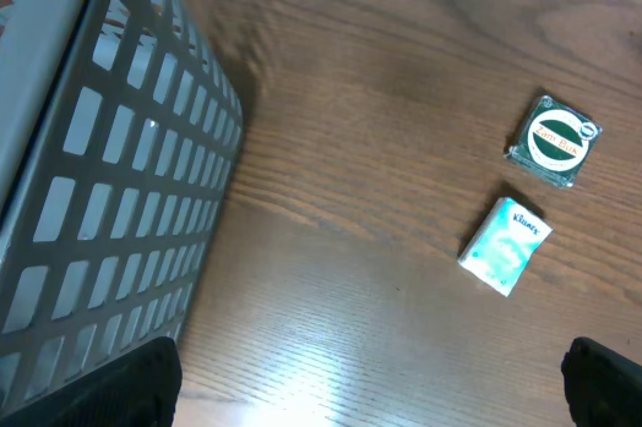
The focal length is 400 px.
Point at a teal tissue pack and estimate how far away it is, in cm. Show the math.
Pixel: (513, 233)
Opposite edges: (482, 279), (528, 211)
Apparent span = √((528 − 482)² + (279 − 211)²) = 82 px
True span ≈ 7.2 cm
Depth = focal length × true span ÷ apparent span = 400 × 7.2 ÷ 82 = 35.1 cm
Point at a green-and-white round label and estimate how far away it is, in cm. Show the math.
Pixel: (559, 133)
Opposite edges: (530, 126), (585, 154)
Apparent span = √((585 − 530)² + (154 − 126)²) = 62 px
True span ≈ 5.6 cm
Depth = focal length × true span ÷ apparent span = 400 × 5.6 ÷ 62 = 36.1 cm
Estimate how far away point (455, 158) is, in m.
0.383
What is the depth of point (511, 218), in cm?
34.9
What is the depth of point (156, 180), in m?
0.230
